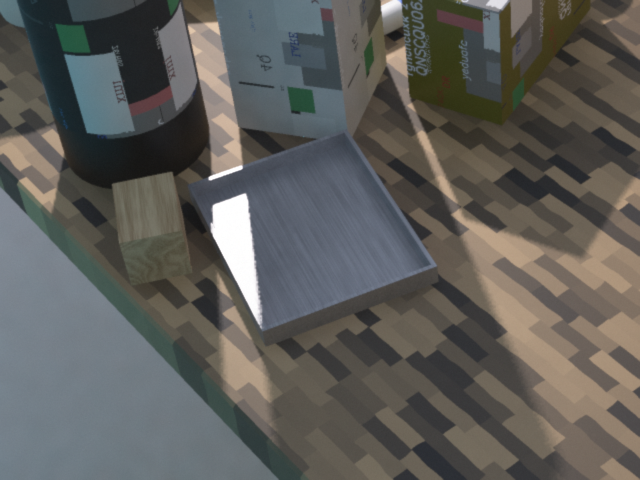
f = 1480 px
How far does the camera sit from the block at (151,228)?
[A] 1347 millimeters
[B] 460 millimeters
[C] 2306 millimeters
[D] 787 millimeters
D
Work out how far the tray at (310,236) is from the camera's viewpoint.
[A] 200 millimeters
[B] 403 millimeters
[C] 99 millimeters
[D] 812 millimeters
D
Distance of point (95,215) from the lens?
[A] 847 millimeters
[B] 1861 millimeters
A
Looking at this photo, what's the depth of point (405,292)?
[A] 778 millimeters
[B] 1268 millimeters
A
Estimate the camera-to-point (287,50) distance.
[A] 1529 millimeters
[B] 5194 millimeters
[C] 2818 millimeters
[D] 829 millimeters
D
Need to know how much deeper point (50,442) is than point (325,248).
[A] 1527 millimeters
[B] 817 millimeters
B
